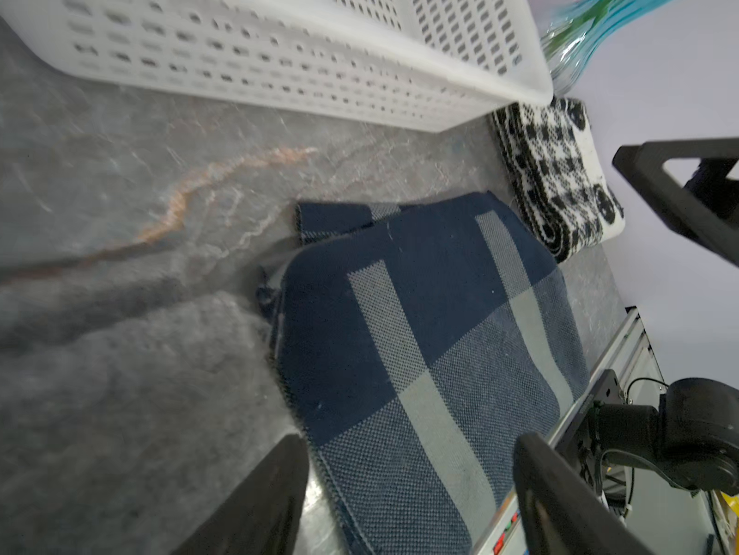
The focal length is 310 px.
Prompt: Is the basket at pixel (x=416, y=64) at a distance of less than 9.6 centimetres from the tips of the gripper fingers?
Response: no

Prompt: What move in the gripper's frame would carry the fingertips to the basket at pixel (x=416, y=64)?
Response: right: 0.6 centimetres, then up: 10.5 centimetres, then forward: 12.5 centimetres

